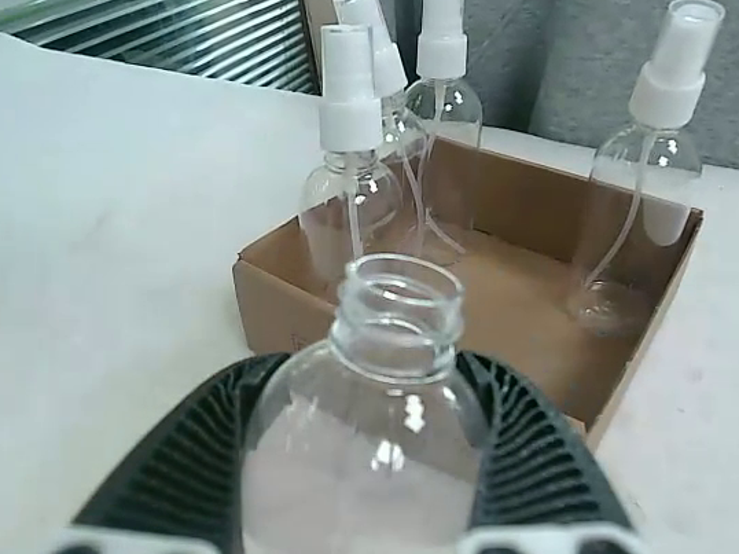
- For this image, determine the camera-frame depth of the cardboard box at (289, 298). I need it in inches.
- 9.9 in.
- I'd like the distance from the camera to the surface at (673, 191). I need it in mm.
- 250 mm.
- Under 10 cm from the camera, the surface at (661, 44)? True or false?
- False.
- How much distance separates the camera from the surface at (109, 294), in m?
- 0.338 m.
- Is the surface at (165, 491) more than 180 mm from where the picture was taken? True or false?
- False.
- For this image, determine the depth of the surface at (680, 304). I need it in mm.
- 309 mm.
